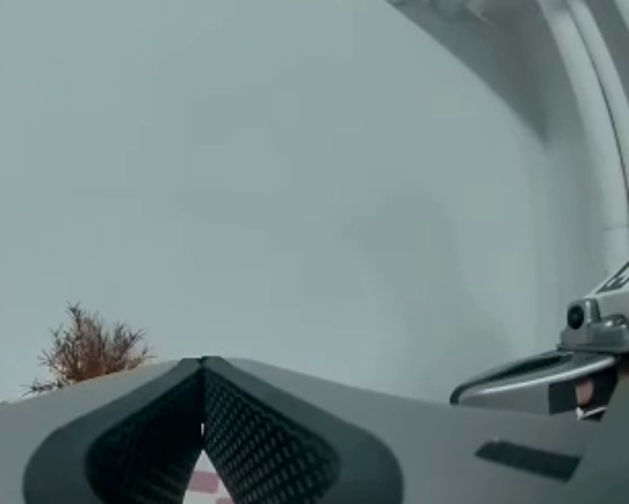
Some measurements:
Of the two, the spot at <210, 231> and the spot at <77, 367>, which is closest to the camera? Answer: the spot at <77, 367>
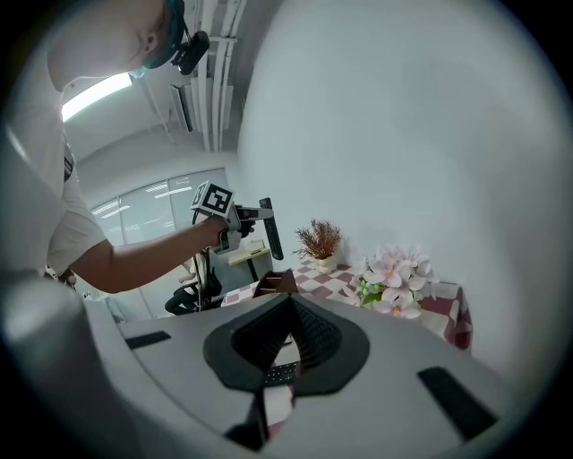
Of the two, the spot at <278, 121> and the spot at <339, 208>, which is closest to the camera? Answer: the spot at <339, 208>
